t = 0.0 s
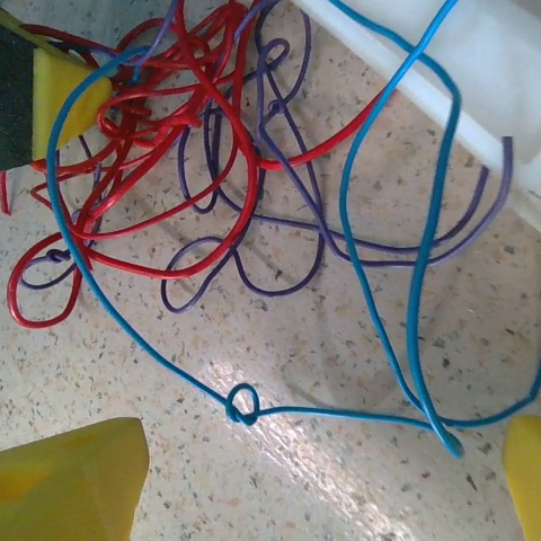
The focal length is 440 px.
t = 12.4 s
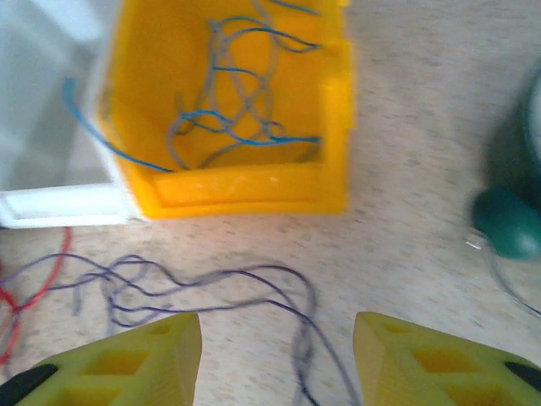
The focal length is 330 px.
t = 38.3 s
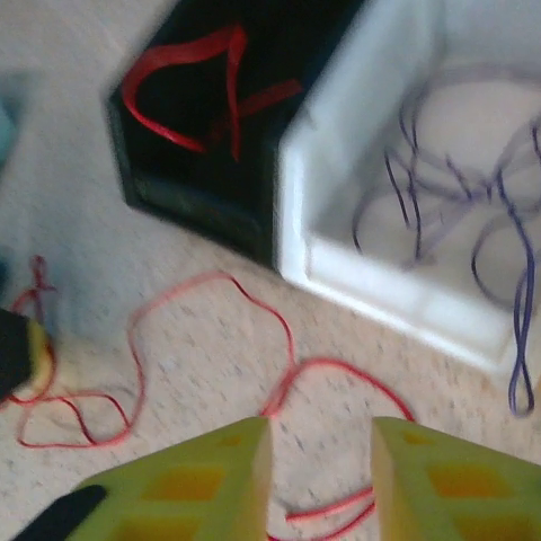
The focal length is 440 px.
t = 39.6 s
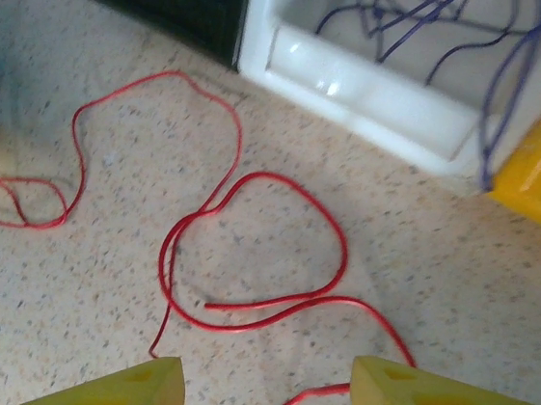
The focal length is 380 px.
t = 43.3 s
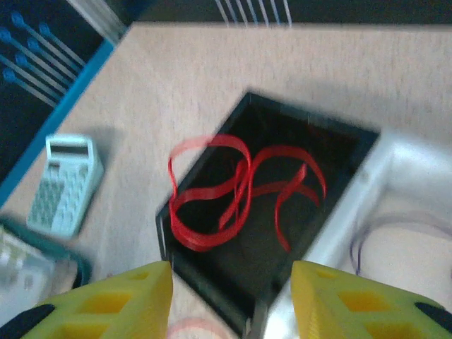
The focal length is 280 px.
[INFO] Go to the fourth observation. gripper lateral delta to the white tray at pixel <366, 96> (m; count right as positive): 0.04
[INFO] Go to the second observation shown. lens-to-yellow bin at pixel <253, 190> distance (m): 0.17
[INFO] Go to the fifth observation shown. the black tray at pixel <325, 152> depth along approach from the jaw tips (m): 0.16
